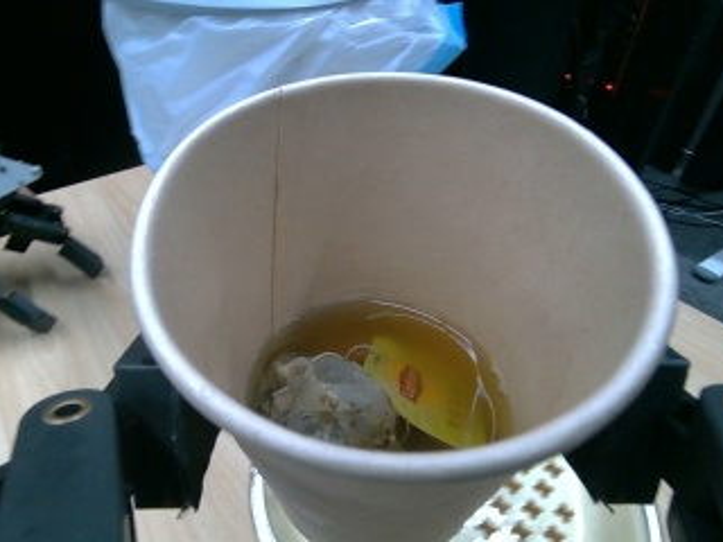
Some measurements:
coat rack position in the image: not found
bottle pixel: no bottle in view
